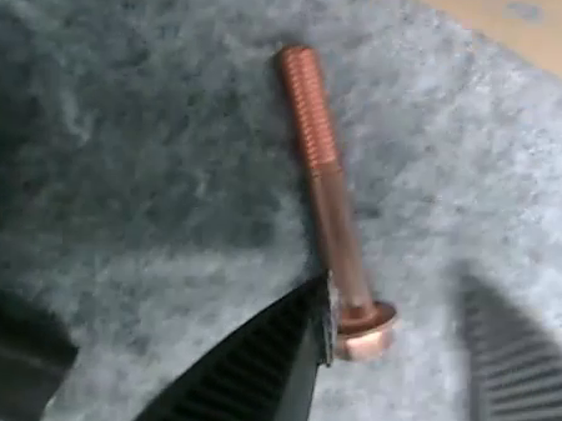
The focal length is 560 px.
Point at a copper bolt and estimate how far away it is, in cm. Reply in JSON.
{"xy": [366, 320], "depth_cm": 13.8}
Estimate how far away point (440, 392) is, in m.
0.16
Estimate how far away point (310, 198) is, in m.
0.14
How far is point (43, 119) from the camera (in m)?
0.11
